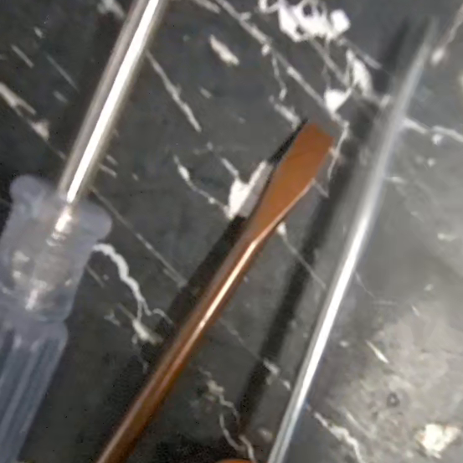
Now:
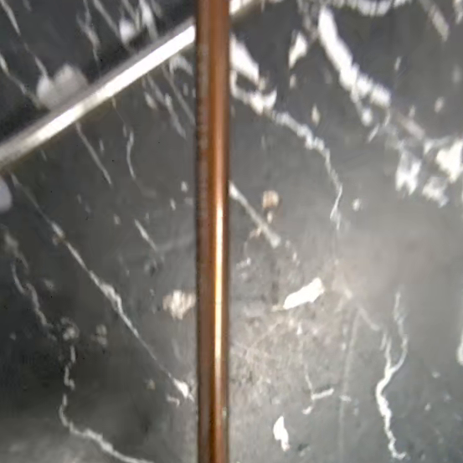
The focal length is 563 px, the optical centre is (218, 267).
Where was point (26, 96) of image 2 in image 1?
[217, 209]
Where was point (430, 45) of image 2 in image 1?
out of view
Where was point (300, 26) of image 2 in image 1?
out of view
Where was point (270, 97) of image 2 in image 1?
out of view
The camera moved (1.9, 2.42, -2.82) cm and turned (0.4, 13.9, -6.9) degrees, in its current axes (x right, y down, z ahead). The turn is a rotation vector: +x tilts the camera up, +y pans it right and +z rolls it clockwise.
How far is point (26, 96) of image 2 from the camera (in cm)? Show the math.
Same point in image 1: (217, 209)
Lens distortion: small, but non-square pixels can throw off triangulation
Estimated depth ≈ 11.9 cm
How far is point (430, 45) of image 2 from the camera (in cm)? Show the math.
Same point in image 1: out of view, so can't triangulate
Estimated depth ≈ 13.9 cm
